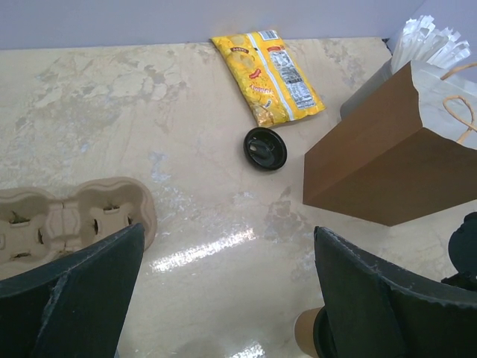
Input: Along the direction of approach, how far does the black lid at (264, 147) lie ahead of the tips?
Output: For the fingertips to be even with the black lid at (264, 147), the arm must advance 13.6in.
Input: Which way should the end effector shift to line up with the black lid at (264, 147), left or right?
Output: To center on the black lid at (264, 147), the arm must translate right.
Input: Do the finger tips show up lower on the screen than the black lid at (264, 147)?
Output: Yes.
